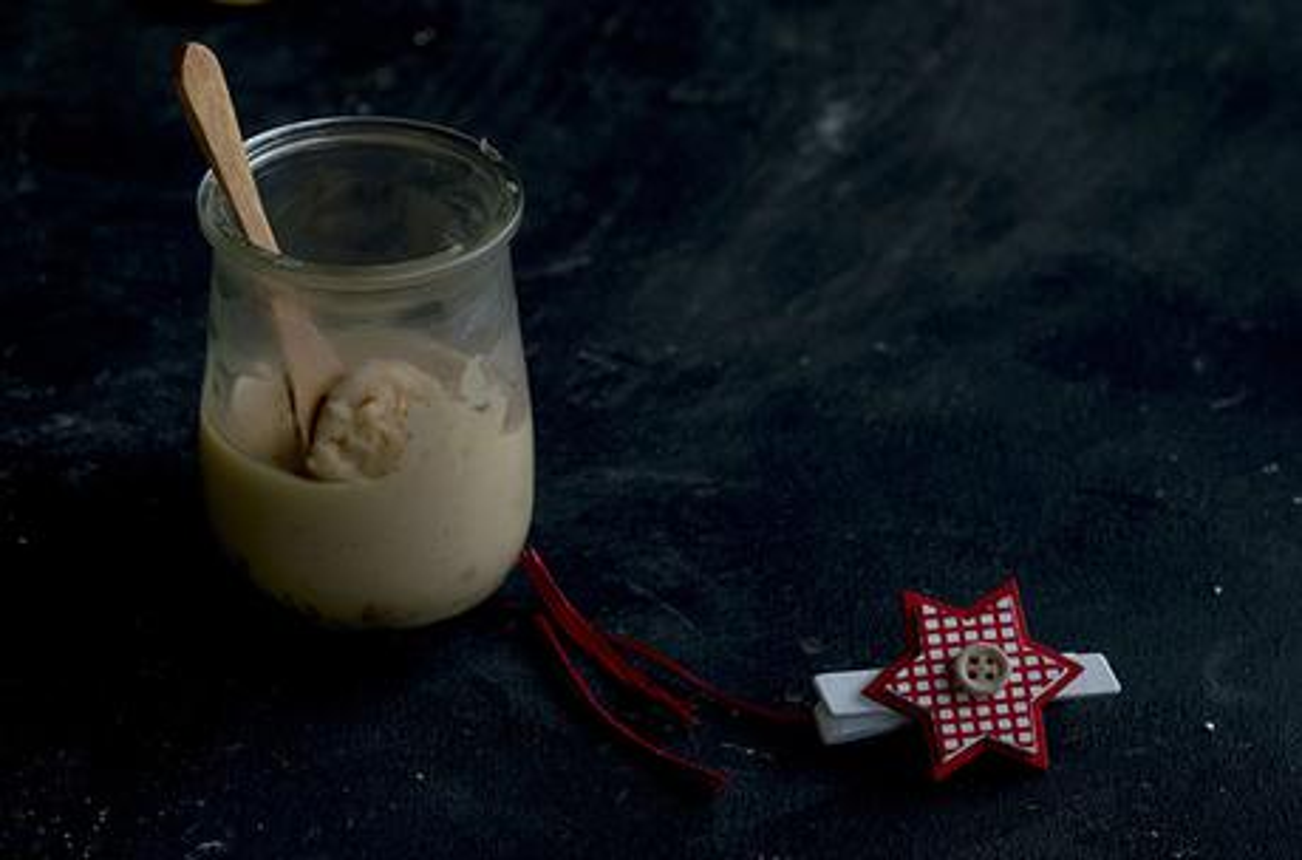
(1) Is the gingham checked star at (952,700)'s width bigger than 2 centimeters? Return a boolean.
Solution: True
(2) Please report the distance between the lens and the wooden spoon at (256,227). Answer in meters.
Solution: 0.662 meters
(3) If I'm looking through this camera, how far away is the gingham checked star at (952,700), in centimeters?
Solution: 66.9 centimeters
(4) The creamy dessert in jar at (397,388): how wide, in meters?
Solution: 0.066 meters
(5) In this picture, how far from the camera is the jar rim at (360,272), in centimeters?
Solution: 64.8 centimeters
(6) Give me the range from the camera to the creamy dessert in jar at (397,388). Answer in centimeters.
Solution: 66.4 centimeters
